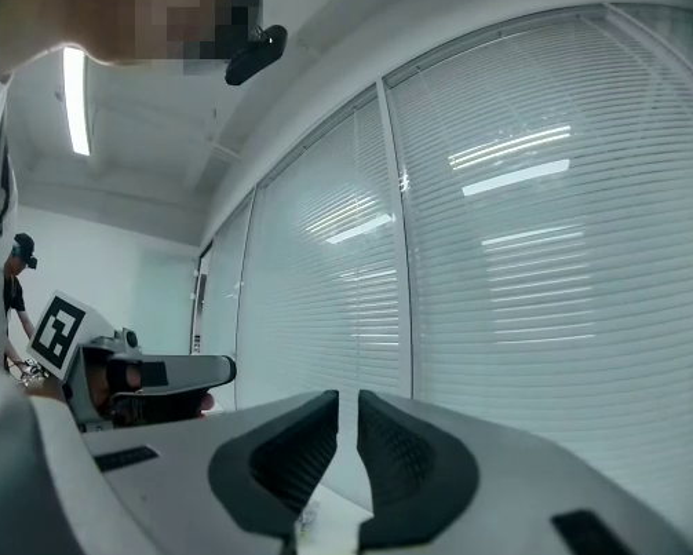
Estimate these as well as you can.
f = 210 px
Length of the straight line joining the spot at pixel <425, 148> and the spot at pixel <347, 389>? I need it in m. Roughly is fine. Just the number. 0.74
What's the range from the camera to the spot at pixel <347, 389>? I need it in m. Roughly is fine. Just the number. 0.55
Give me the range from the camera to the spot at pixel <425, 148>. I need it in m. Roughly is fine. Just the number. 0.54
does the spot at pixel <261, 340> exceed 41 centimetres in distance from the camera yes
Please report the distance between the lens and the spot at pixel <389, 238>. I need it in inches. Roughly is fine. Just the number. 22
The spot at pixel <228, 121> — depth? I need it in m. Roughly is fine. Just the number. 1.67
